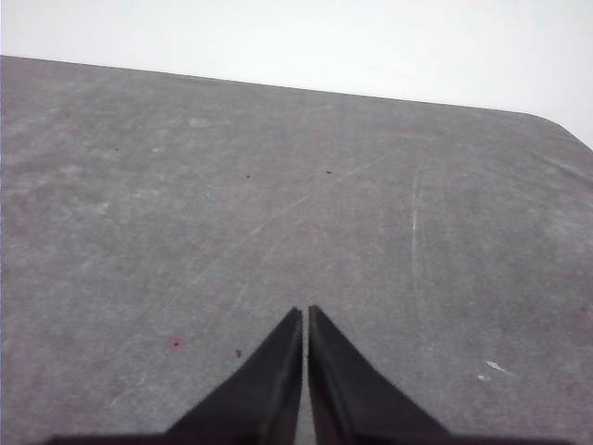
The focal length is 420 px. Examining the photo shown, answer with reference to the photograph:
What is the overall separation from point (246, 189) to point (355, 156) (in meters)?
0.155

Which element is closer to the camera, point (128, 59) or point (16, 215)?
point (16, 215)

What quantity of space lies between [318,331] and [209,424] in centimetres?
4.4

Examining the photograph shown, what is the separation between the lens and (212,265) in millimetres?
311

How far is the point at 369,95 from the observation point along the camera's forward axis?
0.702 metres

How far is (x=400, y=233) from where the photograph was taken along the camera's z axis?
37.1cm

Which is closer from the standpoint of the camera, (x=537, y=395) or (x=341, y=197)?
(x=537, y=395)

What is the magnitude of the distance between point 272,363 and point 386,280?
238mm

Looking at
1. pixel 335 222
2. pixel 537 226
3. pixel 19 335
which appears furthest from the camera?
pixel 537 226

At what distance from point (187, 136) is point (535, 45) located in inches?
21.48

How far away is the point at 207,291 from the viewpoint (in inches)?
11.34

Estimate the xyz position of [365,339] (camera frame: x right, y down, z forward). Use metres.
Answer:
(0.039, 0.075, 0.267)

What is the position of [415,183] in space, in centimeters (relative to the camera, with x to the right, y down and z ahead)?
(12.1, -4.1, 45.6)

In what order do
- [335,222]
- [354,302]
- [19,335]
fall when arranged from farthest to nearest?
[335,222] > [354,302] > [19,335]

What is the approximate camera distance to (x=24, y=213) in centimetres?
33.7

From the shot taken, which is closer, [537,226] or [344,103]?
[537,226]

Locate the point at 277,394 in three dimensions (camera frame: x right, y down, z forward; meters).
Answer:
(-0.005, 0.032, 0.078)

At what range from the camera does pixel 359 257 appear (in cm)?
33.7

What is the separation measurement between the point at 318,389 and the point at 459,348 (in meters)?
0.203

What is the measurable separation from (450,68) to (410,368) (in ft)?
1.849

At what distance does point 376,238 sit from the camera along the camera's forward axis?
360 millimetres

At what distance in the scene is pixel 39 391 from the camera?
0.707 ft

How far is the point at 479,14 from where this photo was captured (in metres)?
0.630
